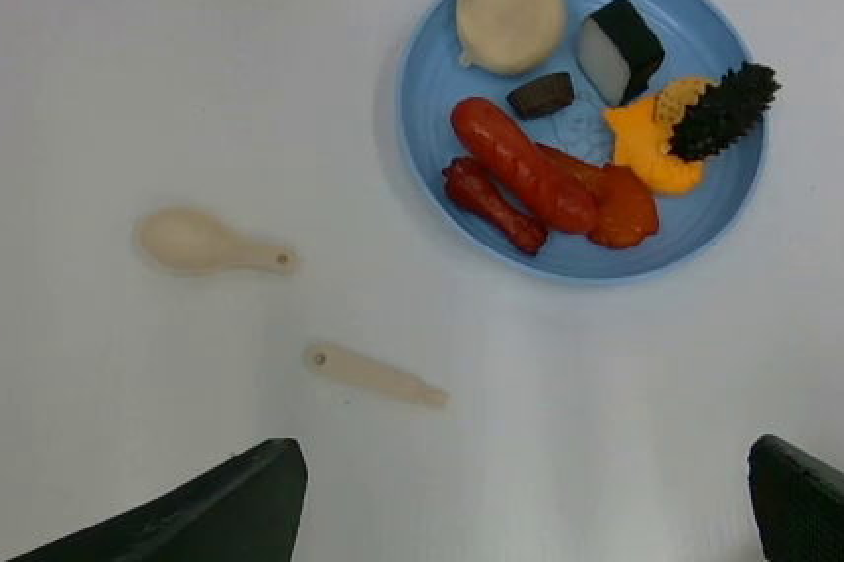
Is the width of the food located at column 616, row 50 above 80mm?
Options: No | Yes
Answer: No
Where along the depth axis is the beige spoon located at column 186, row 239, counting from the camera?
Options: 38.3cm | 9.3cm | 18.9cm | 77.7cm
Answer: 38.3cm
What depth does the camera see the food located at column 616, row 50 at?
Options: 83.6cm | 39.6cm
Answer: 39.6cm
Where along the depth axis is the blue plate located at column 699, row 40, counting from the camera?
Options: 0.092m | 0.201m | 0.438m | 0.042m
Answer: 0.438m
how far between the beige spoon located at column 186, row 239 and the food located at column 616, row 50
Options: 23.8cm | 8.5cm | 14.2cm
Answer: 23.8cm
